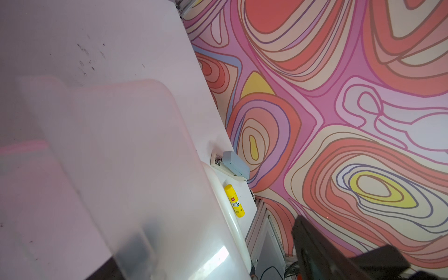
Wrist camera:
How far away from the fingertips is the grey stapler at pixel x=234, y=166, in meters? 0.342
